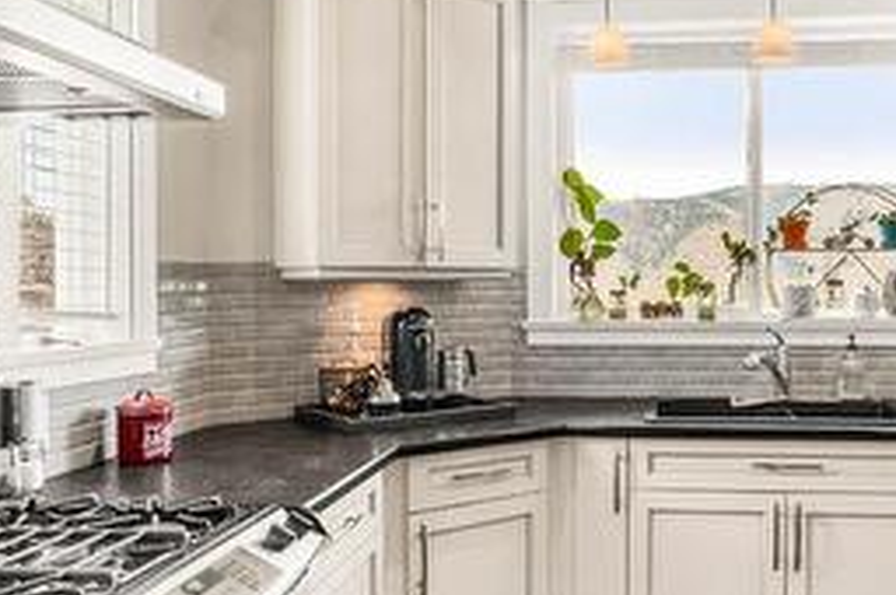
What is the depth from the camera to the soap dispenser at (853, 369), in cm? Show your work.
Opposite edges: (851, 332), (851, 399)
True size parallel to the image plane ≈ 22.5 cm
Size in the image = 399 - 332 = 67 px
Focal length ≈ 1140 px
Distance = focal length * true size / size in the image = 1140 * 22.5 / 67 = 382.8 cm
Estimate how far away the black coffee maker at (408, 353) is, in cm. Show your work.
Opposite edges: (409, 306), (412, 400)
True size parallel to the image plane ≈ 29.2 cm
Size in the image = sqrt((412 - 409)^2 + (400 - 306)^2) = 94 px
Distance = focal length * true size / size in the image = 1140 * 29.2 / 94 = 354.1 cm
